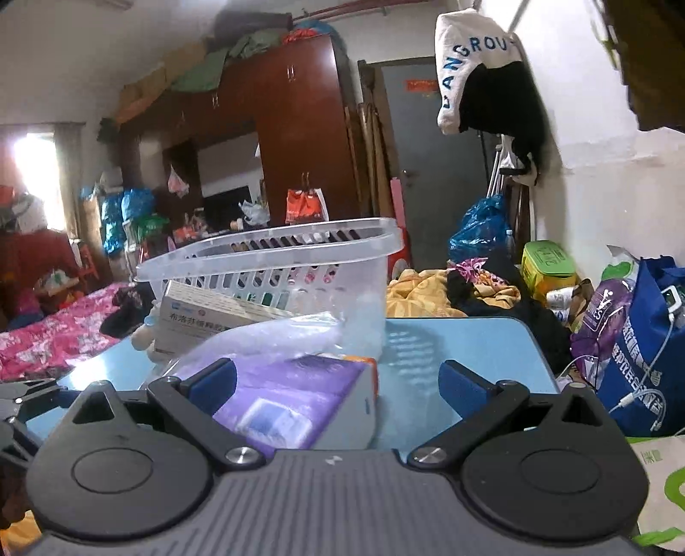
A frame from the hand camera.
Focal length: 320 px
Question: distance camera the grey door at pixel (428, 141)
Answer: 238 centimetres

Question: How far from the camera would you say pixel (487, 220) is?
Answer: 143 centimetres

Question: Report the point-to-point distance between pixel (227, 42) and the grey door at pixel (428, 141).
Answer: 213 centimetres

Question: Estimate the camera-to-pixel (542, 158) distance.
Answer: 110 centimetres

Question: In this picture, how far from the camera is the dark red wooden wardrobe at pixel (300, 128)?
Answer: 230 centimetres

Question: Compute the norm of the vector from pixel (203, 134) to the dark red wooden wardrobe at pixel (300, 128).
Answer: 102 centimetres

